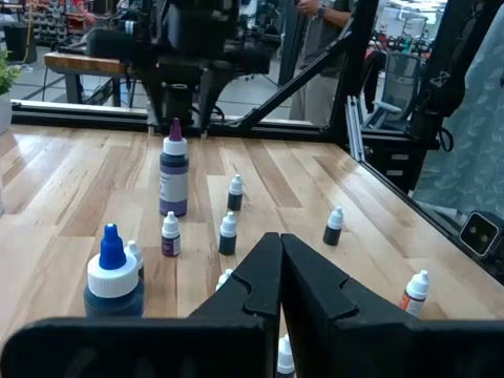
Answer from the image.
**Which side of the jaws is the small bottle @ (336, 219) on in the picture, left or right?**
right

**Which way sideways should the blue-tipped bottle @ (114, 293) move so that it sits halfway across the photo horizontally?**
right

**Please state whether the small bottle @ (336, 219) is down or up from the blue-tipped bottle @ (114, 293) in the image frame.**
up

**Moving the small bottle @ (336, 219) so it sits at the blue-tipped bottle @ (114, 293): farther from the camera, or closer to the camera?**
closer

